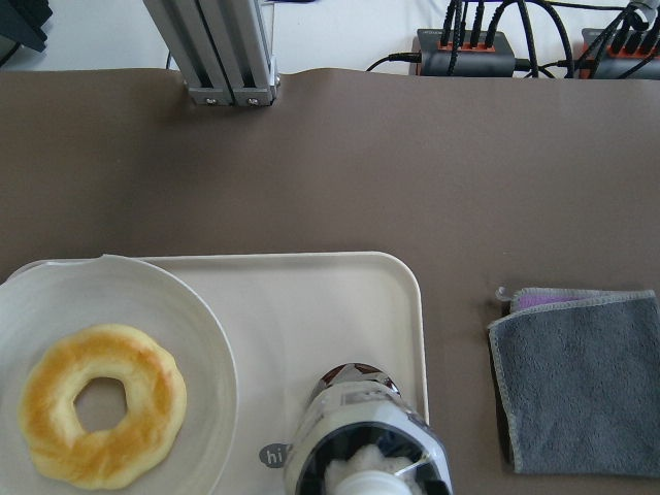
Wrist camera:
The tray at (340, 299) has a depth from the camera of 0.355 m.
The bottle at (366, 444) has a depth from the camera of 0.192 m.
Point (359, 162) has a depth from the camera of 0.378 m.
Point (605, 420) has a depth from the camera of 0.333 m.
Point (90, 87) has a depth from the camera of 0.390 m.
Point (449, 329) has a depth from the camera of 0.353 m.
